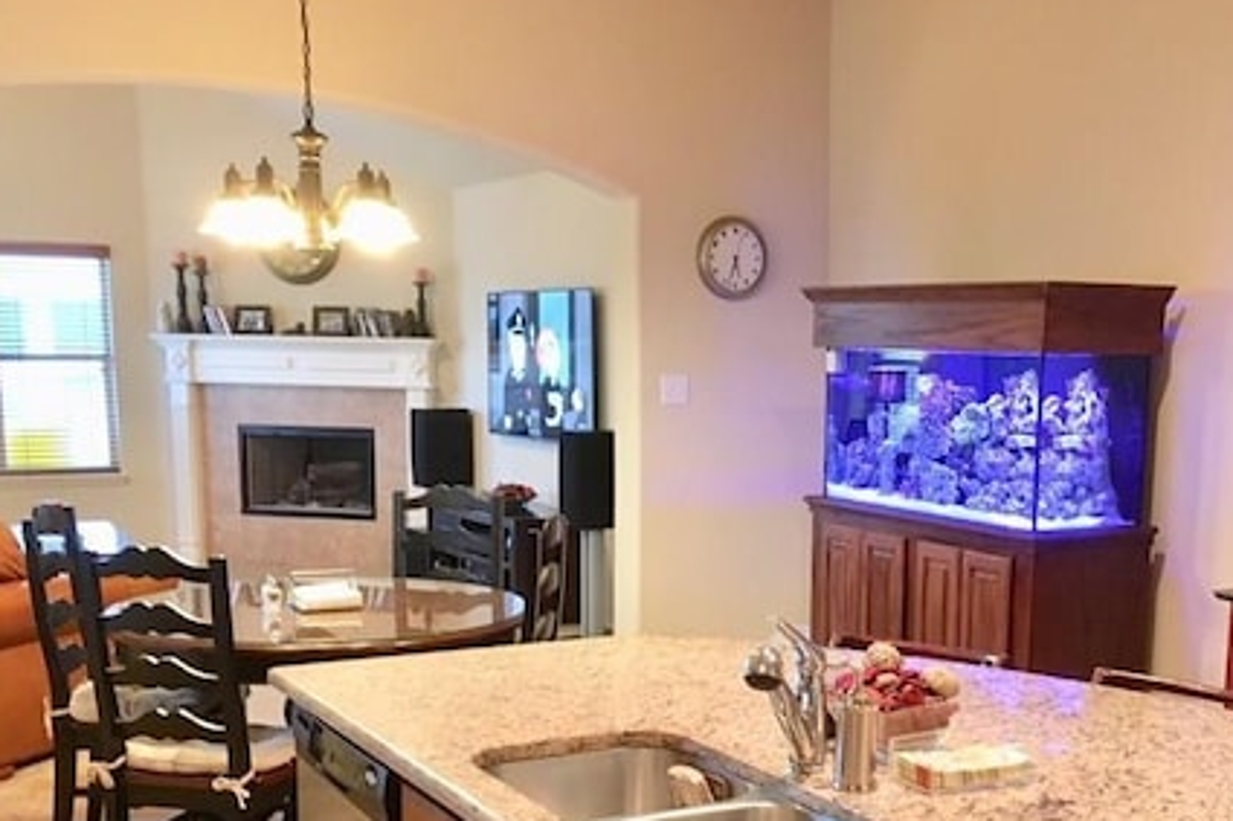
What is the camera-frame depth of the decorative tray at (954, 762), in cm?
222.9
